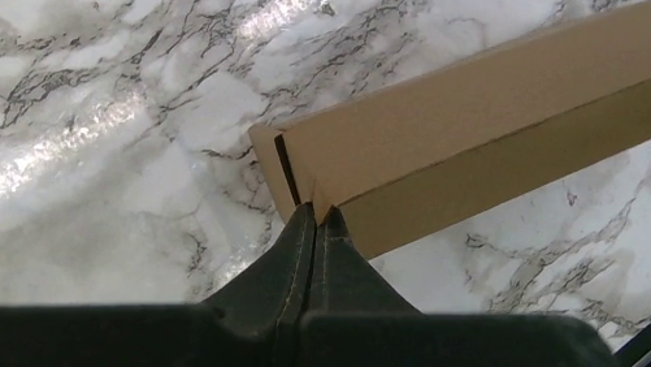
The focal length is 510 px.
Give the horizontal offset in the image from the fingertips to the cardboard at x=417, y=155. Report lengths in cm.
right by 2.7
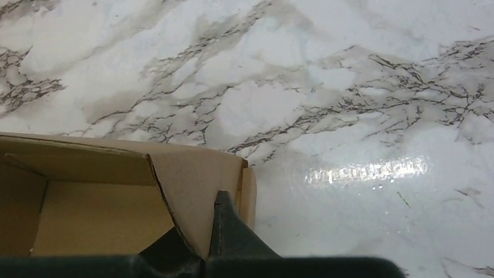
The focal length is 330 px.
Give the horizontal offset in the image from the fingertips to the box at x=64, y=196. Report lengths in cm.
left by 12.5
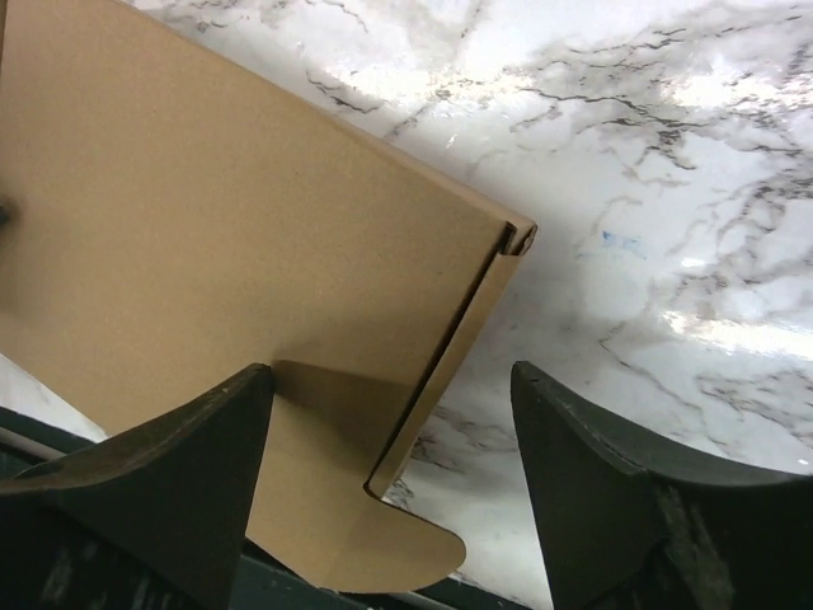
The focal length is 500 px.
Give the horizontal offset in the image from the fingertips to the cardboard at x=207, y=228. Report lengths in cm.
left by 5.4
